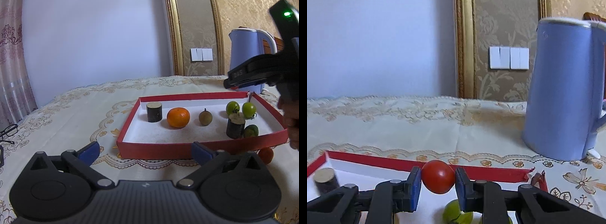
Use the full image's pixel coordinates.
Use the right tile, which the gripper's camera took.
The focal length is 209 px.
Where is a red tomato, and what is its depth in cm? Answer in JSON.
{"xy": [438, 176], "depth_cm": 13.5}
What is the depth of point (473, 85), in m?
0.827
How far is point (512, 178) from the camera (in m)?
0.244
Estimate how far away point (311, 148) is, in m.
0.380
